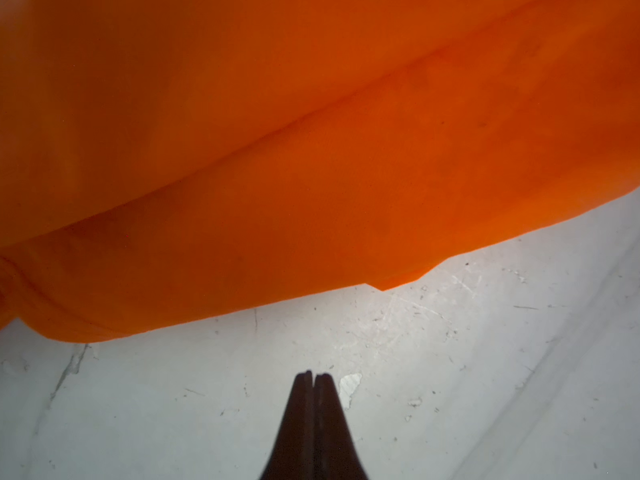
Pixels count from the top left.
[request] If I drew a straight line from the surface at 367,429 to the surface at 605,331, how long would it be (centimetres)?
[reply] Estimated: 13.8 centimetres.
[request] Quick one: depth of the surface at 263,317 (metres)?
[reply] Maybe 0.148 metres.
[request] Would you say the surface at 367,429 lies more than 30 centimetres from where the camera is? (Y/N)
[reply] N
